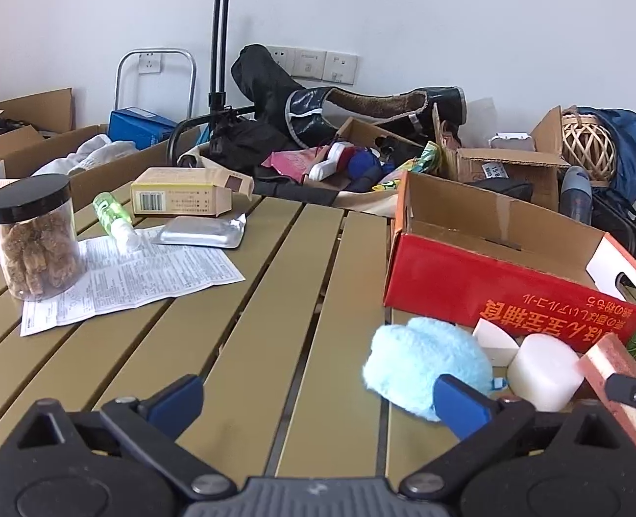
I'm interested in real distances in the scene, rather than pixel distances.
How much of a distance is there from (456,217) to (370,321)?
0.268 m

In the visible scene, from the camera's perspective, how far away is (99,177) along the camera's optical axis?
22.89 inches

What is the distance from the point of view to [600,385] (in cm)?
19.8

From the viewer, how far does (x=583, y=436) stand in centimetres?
7.0

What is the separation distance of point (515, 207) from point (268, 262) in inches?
13.83

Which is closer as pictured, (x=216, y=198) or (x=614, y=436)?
(x=614, y=436)

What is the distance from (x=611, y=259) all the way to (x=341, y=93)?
737mm

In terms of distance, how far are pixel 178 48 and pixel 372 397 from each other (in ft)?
3.712

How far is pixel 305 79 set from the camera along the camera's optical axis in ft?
3.137

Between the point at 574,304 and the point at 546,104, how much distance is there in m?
0.871

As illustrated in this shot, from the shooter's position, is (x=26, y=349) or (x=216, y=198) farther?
(x=216, y=198)

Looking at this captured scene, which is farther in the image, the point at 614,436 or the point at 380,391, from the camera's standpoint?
the point at 380,391

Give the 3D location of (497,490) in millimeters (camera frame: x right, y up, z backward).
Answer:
(33, -41, -50)

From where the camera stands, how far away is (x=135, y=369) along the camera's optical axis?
22.0 cm

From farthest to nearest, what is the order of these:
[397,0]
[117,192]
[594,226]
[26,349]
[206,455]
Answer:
[397,0], [594,226], [117,192], [26,349], [206,455]

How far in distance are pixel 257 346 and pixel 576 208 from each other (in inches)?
26.07

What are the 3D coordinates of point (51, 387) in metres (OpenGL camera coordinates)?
(-0.182, -0.083, -0.188)

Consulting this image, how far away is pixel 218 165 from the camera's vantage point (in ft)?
2.058

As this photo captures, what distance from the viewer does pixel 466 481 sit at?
2.29 inches

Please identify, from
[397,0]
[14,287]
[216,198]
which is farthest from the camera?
[397,0]

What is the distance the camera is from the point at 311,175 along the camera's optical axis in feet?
1.856

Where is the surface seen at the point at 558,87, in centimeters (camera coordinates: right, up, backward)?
(68.9, 51.1, -80.7)

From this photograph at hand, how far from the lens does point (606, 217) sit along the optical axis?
539 millimetres
